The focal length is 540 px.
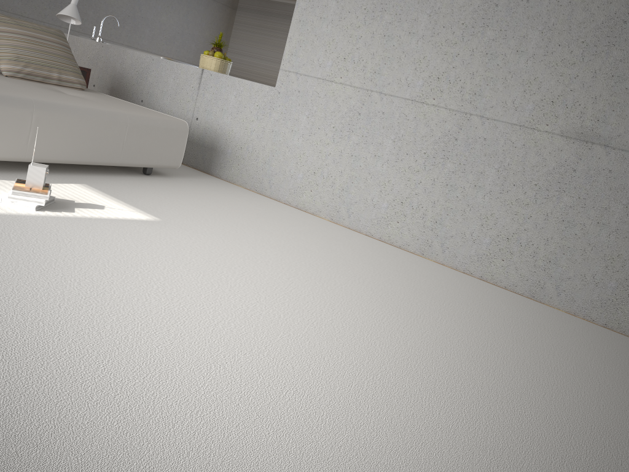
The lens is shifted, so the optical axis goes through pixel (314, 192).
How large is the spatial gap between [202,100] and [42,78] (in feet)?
4.86

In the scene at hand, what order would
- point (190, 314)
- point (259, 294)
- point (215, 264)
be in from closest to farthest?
point (190, 314)
point (259, 294)
point (215, 264)

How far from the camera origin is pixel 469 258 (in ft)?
13.7

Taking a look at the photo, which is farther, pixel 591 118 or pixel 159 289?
pixel 591 118

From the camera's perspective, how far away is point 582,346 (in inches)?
125

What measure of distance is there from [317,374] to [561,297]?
253cm

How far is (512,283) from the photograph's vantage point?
402cm

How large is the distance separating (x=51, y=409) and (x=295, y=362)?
0.88 m

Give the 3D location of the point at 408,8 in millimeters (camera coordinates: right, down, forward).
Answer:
(769, -1503, 4431)

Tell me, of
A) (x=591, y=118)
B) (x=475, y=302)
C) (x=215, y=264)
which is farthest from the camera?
(x=591, y=118)

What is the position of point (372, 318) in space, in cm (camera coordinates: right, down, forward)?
(29, 63, 273)

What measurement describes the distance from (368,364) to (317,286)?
83 cm

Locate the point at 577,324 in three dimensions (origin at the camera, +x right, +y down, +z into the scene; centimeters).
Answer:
(174, 88, 360)

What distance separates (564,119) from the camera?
3.84m

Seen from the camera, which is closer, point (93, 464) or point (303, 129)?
point (93, 464)

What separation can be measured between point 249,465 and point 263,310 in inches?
41.7

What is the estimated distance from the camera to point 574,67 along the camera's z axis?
12.5ft

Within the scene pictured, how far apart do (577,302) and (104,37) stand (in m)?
7.50

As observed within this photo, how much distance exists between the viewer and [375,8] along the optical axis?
4.58m

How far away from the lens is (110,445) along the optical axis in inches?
54.2

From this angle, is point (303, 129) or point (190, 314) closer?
point (190, 314)

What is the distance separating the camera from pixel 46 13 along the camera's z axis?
24.6ft

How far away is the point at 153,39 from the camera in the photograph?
29.9 ft
